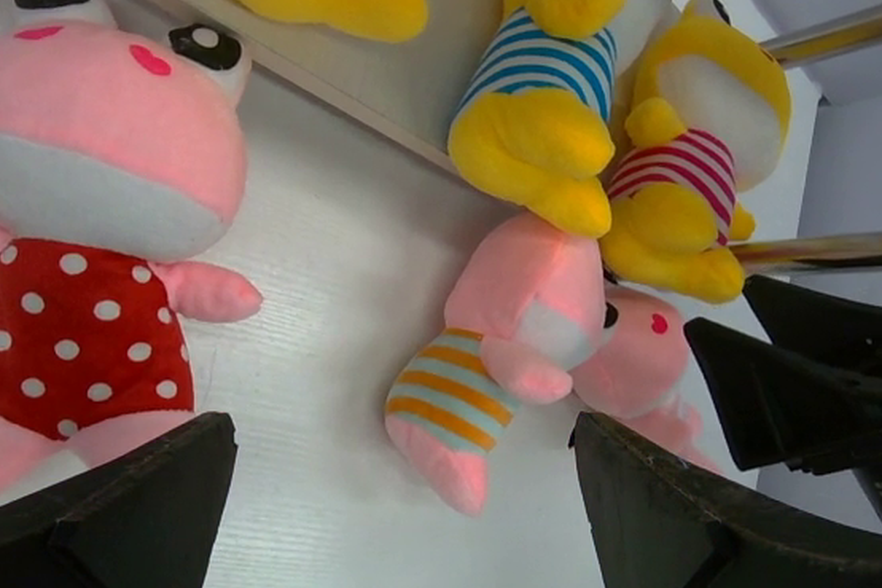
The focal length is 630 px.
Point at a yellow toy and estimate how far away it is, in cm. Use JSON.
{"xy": [712, 99], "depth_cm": 37.4}
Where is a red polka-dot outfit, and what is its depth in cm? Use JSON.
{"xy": [75, 346], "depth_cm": 22.7}
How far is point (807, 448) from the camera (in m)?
0.300
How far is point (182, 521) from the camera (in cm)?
11.9
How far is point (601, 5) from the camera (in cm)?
28.1
